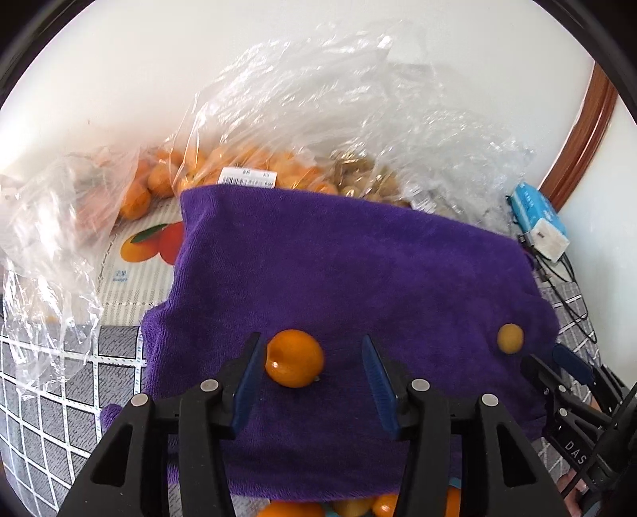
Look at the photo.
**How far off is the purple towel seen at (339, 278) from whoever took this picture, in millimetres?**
189 mm

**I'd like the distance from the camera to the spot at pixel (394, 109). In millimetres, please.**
217 mm

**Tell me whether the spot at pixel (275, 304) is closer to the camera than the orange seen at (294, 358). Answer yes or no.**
no

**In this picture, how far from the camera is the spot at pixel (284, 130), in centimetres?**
21.4 cm

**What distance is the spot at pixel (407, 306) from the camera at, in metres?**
0.182 m

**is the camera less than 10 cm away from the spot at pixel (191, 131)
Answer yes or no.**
no

